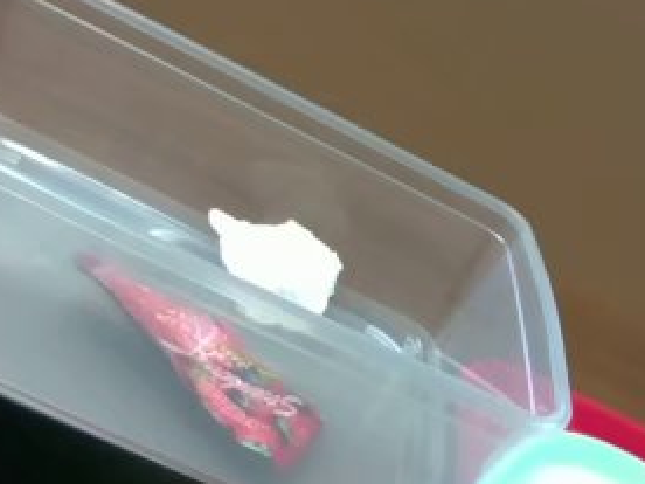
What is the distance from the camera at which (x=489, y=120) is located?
0.595m

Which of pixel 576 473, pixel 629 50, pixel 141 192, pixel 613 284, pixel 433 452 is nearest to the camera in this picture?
pixel 433 452

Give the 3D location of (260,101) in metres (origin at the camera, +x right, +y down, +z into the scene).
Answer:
(-0.032, -0.074, 0.402)

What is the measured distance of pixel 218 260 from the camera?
0.411 metres

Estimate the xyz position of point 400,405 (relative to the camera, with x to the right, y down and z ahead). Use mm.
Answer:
(28, 57, 264)

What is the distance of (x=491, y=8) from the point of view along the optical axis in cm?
55.6

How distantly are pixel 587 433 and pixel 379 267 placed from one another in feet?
0.542

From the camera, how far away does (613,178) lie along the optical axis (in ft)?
1.982

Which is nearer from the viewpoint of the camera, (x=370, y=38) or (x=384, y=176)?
(x=384, y=176)

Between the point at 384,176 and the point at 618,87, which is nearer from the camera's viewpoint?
the point at 384,176

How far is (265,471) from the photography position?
0.289 meters

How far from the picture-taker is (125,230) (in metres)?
0.243

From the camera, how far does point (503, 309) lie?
363 millimetres

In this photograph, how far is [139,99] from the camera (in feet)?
1.350

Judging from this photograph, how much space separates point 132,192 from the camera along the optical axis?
17.11 inches

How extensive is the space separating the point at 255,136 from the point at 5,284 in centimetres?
17.5

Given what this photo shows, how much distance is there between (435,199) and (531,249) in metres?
0.062

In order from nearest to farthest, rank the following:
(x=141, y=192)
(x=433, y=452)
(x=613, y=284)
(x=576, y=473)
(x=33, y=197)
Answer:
(x=33, y=197), (x=433, y=452), (x=576, y=473), (x=141, y=192), (x=613, y=284)

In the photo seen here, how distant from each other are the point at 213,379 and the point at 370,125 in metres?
0.367

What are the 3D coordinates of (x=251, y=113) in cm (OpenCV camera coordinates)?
(-3.7, -6.8, 40.6)

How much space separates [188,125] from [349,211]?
9.9 cm

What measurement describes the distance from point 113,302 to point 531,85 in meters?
0.415
